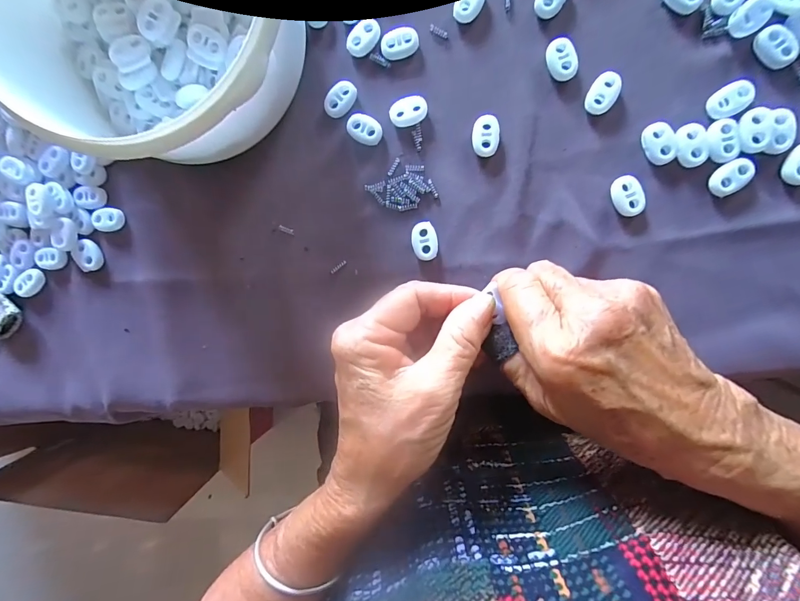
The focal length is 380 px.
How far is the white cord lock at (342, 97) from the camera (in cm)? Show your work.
Endpoints: (351, 82), (329, 116)
Real size ≈ 2.5 cm
Size in the image = √((351 − 329)² + (116 − 82)²) = 40 px
Depth = focal length × real size / size in the image = 380 × 2.5 / 40 = 23.8 cm
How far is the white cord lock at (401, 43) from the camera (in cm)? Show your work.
Endpoints: (380, 44), (419, 43)
Real size ≈ 2.3 cm
Size in the image = √((419 − 380)² + (44 − 43)²) = 39 px
Depth = focal length × real size / size in the image = 380 × 2.3 / 39 = 22.4 cm
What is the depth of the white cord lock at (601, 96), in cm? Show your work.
Endpoints: (616, 72), (590, 114)
Real size ≈ 2.7 cm
Size in the image = √((616 − 590)² + (114 − 72)²) = 49 px
Depth = focal length × real size / size in the image = 380 × 2.7 / 49 = 20.9 cm
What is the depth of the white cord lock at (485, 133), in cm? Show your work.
Endpoints: (485, 114), (485, 158)
Real size ≈ 2.6 cm
Size in the image = 158 − 114 = 44 px
Depth = focal length × real size / size in the image = 380 × 2.6 / 44 = 22.5 cm
